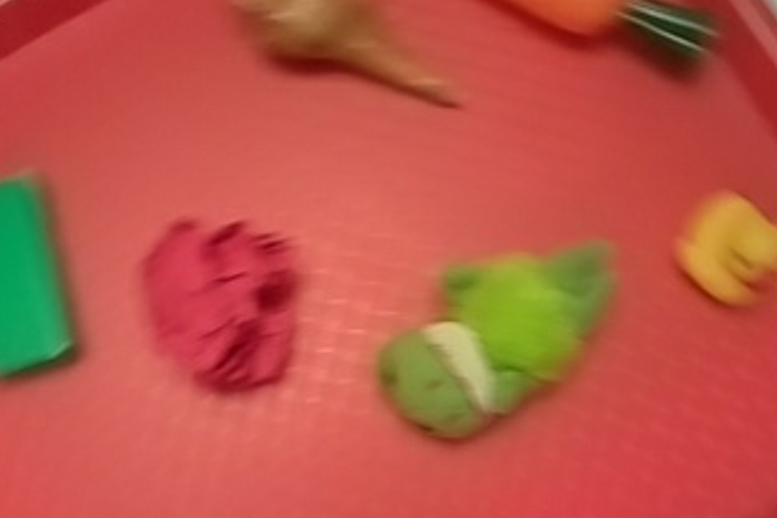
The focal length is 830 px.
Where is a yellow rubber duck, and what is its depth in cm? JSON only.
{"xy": [732, 247], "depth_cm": 25.0}
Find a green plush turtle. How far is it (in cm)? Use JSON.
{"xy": [521, 313], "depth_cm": 23.9}
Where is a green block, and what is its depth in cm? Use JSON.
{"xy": [1, 222], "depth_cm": 25.8}
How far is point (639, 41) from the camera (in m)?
0.279
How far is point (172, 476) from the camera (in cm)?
26.3
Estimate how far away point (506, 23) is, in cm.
27.9
